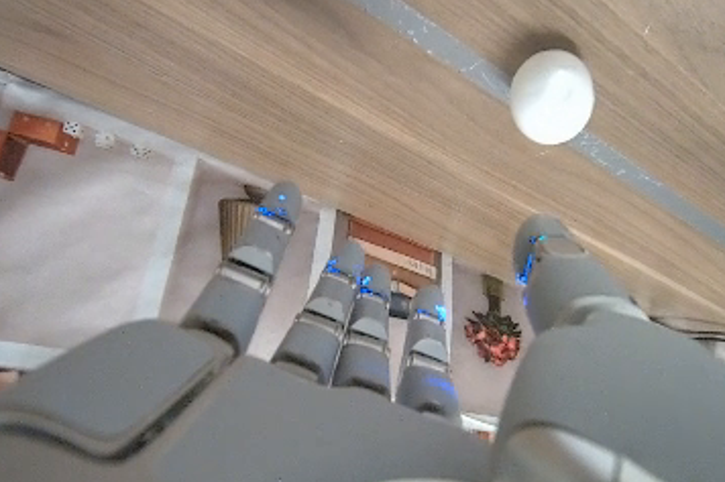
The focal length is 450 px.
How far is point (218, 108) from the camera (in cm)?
36.7
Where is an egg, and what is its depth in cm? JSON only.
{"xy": [552, 96], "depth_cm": 24.0}
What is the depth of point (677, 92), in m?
0.27
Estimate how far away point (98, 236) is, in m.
0.40
